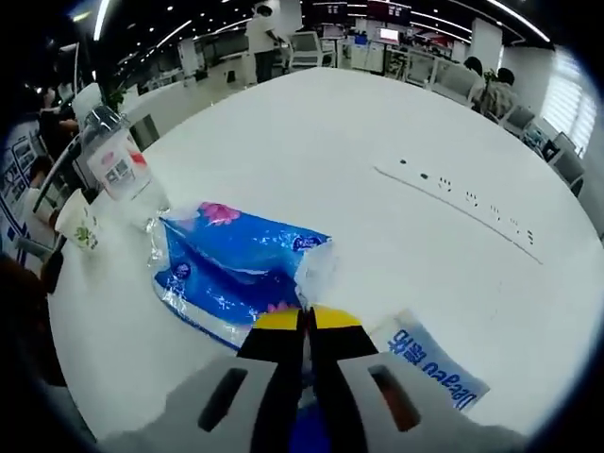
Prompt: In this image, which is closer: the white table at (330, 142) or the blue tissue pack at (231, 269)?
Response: the blue tissue pack

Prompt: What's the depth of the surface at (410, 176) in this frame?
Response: approximately 20.5 centimetres

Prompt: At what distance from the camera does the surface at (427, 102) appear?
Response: approximately 39.2 centimetres

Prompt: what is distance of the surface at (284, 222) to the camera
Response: approximately 17.5 centimetres

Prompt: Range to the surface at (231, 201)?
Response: approximately 19.6 centimetres

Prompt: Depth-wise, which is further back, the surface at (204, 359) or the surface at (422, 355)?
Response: the surface at (204, 359)

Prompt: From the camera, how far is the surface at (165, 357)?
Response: approximately 10.3 centimetres

